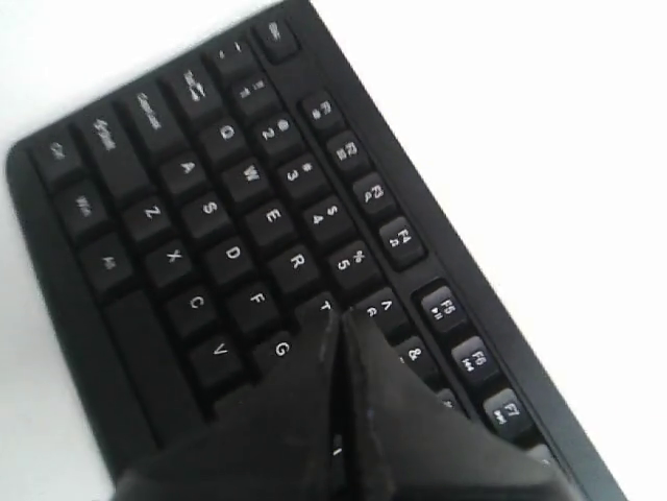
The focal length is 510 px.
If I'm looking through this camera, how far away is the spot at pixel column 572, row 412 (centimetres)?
Roughly 17 centimetres.
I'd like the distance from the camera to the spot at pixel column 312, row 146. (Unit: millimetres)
The camera is 193 millimetres from the spot at pixel column 312, row 146.
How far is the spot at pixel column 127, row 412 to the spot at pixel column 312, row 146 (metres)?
About 0.11 metres.
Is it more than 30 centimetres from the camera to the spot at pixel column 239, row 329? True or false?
false
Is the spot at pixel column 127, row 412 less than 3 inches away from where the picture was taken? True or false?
false
